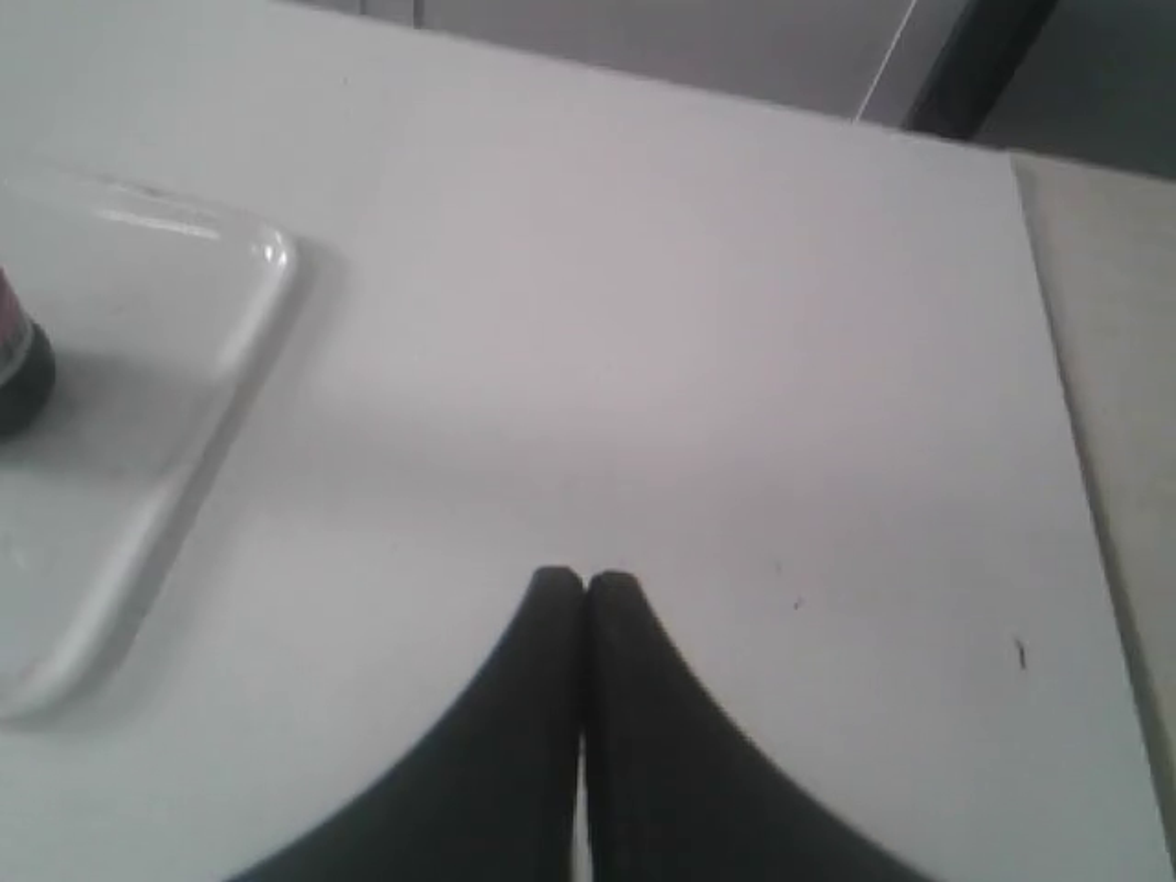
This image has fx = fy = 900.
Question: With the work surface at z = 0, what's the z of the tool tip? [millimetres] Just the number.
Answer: 259

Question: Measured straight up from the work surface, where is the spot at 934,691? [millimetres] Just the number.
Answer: 0

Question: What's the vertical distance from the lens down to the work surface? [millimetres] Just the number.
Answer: 375

